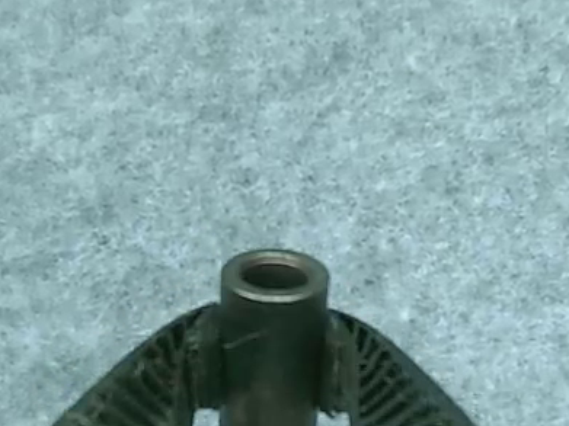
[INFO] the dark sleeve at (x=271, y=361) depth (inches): 4.5
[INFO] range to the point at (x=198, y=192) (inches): 6.4
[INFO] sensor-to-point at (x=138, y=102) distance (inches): 6.3
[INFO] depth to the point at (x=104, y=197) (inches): 6.4
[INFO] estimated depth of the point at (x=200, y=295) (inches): 6.4
